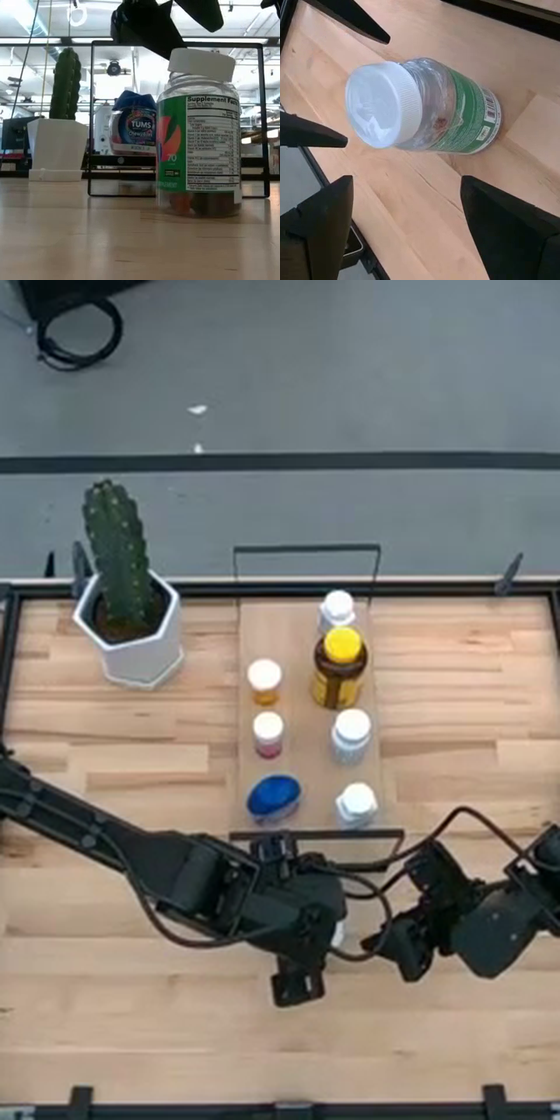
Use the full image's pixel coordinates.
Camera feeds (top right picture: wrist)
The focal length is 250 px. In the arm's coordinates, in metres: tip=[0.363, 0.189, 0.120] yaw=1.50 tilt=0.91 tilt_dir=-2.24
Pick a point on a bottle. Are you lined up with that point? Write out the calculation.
Bottle: at (424, 105)
Going straight down, the gripper lands at: (519, 177)
Error right in the image ~ -0.012 m
Error up in the image ~ 0.042 m
Image right, in the arm's axes = (cos(yaw), sin(yaw)) = (cos(1.50), sin(1.50)) = (0.071, 0.997)
Image up, in the arm's axes = (-sin(yaw), cos(yaw)) = (-0.997, 0.071)
Move = error right * image right + error up * image up = -0.012 * (0.071, 0.997) + 0.042 * (-0.997, 0.071) = (-0.043, -0.009) m
Goal = tip + move = (0.363, 0.189) + (-0.043, -0.009) = (0.320, 0.180) m
Length of the move = sqrt((-0.043)**2 + (-0.009)**2) = 0.044 m
Lined up (within 0.02 m)? 0.044 >= 0.02, so no
